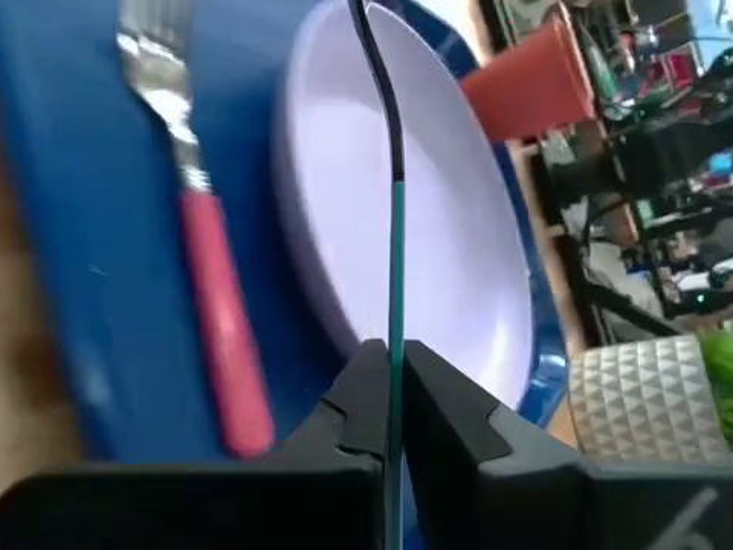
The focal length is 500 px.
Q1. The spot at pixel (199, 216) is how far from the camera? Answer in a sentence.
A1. From where the picture was taken, the spot at pixel (199, 216) is about 177 millimeters away.

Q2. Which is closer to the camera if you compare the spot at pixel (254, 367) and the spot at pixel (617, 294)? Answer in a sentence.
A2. Weighing the spot at pixel (254, 367) against the spot at pixel (617, 294) for camera distance, the nearer is the spot at pixel (254, 367).

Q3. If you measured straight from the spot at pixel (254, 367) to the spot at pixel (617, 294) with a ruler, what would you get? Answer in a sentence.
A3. The Euclidean distance from the spot at pixel (254, 367) to the spot at pixel (617, 294) measures 560 millimeters.

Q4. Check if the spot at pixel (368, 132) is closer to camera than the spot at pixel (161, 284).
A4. no

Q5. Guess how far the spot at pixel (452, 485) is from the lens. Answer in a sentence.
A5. Seen from the camera, the spot at pixel (452, 485) lies at a depth of 66 millimeters.

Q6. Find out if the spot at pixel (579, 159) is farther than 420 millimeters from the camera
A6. yes

